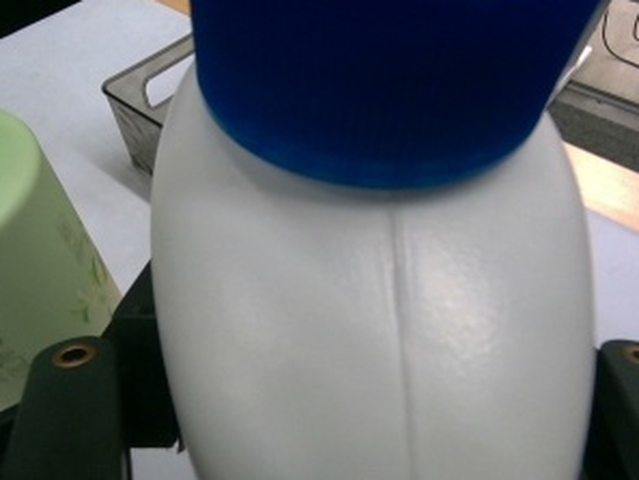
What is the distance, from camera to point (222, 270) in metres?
0.07

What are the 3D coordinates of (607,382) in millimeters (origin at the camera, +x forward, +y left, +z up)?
(71, -42, -21)

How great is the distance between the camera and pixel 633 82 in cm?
159.2

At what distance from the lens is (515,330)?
66 mm

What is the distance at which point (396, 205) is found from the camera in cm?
7.2

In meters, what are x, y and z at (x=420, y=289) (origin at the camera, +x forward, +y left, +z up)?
(0.066, -0.014, -0.007)

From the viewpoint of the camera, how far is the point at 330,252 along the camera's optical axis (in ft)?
0.22

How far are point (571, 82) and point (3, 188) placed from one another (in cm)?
176.8

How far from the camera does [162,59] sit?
36.3 centimetres

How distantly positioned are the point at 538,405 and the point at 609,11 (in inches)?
89.21

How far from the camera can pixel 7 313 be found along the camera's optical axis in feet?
0.48

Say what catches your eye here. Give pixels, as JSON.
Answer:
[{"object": "blue cap", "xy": [390, 80]}]

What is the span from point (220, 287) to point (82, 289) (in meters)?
0.14

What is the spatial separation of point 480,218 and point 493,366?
0.02 m

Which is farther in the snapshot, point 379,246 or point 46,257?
point 46,257

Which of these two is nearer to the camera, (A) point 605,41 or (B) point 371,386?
(B) point 371,386

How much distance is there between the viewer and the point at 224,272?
0.07m

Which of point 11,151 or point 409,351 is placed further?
point 11,151
